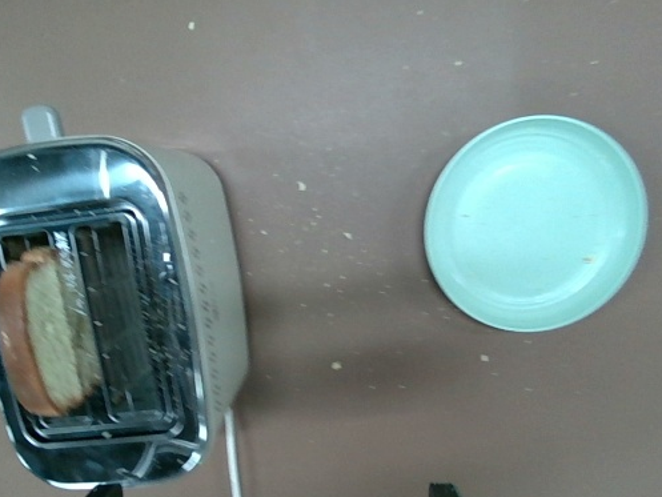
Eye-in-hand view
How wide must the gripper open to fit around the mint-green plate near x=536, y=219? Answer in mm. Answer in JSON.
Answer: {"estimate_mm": 201}
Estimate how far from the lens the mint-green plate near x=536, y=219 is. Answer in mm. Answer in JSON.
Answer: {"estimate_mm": 490}
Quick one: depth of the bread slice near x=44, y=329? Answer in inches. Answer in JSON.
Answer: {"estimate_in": 12.6}
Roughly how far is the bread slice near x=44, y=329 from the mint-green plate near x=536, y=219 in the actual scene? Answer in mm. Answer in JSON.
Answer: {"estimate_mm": 428}
